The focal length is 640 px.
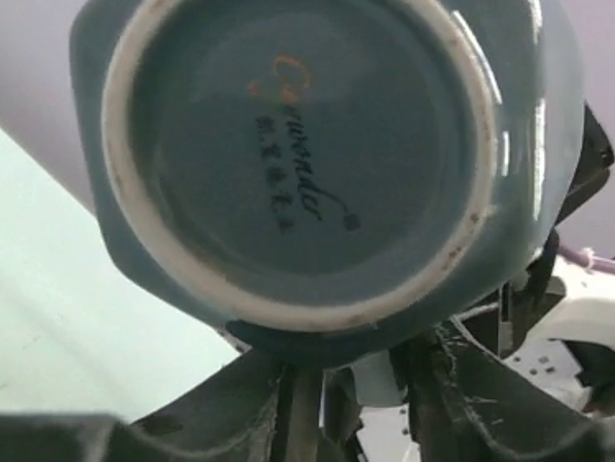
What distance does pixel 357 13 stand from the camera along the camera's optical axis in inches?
3.31

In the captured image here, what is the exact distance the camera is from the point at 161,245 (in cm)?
9.5

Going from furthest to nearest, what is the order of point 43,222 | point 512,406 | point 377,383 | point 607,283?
point 43,222 > point 607,283 > point 377,383 > point 512,406

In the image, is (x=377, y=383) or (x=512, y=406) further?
(x=377, y=383)

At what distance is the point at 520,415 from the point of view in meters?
0.075

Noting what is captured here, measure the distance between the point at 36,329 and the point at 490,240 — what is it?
574 millimetres

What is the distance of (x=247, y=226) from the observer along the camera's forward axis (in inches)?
3.80

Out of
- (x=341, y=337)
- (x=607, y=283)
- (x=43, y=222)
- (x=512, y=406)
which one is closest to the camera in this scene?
(x=512, y=406)

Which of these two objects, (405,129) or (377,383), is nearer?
(405,129)

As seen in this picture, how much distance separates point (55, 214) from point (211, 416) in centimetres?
70.1

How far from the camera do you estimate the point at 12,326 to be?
0.573m

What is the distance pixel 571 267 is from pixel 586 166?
0.439 feet

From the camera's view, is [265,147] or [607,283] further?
[607,283]

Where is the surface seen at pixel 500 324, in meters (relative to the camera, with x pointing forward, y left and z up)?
(0.342, -0.105, -0.051)

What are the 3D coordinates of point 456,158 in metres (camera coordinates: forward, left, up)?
(0.087, -0.021, 0.010)

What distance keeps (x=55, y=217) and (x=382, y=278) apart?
2.273ft

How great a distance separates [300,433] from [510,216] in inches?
1.85

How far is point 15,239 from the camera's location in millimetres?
654

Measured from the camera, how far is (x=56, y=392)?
0.559 m

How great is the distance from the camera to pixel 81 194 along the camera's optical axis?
32.86 inches

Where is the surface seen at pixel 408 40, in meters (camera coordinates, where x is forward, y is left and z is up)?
(0.083, -0.013, 0.025)

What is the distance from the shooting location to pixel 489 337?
33.6 centimetres

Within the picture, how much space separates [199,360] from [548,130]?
2.248 ft
